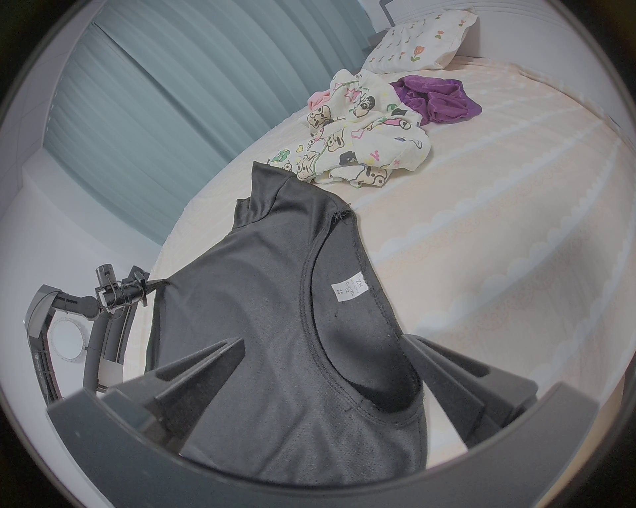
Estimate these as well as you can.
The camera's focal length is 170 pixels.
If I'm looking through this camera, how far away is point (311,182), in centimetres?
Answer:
27.9
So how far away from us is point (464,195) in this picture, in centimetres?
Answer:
13.6
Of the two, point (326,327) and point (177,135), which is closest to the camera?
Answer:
point (326,327)
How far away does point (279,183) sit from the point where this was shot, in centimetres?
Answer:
27.7
